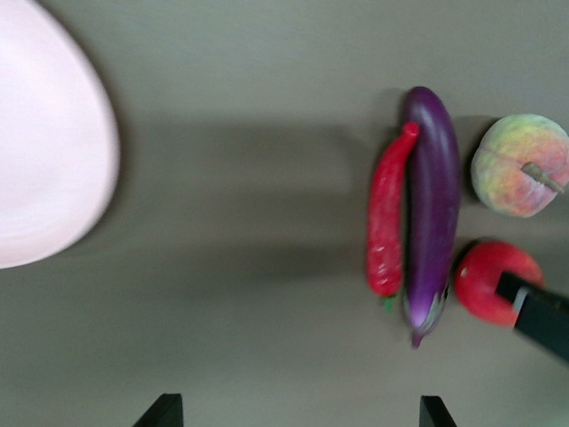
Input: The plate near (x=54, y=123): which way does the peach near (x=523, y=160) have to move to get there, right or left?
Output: left
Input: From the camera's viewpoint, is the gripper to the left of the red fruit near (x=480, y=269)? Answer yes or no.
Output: yes
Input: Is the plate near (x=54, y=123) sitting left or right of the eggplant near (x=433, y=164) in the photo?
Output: left
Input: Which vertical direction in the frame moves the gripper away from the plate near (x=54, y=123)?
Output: down
